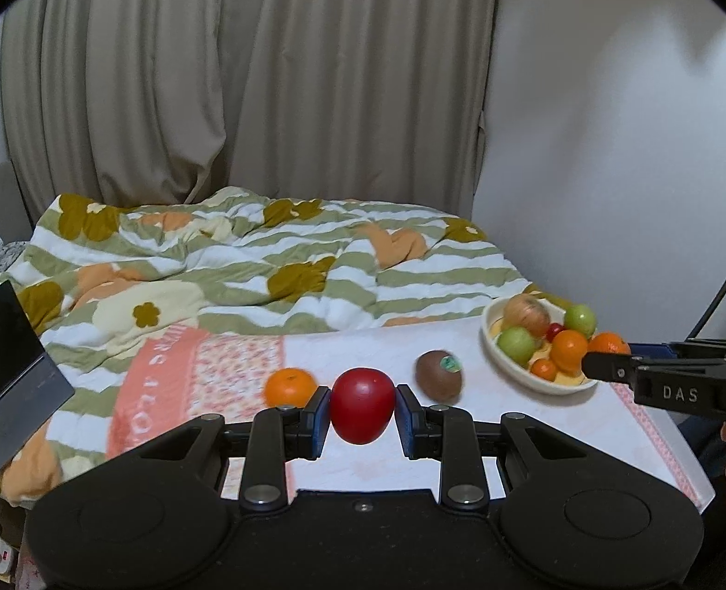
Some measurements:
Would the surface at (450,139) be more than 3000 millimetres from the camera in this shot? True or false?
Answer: False
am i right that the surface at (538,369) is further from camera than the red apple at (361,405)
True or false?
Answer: True
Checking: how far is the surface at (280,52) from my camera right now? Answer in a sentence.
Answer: I'd say 1087 millimetres.
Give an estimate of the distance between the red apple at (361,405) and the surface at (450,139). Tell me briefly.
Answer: About 1570 millimetres, straight-line.
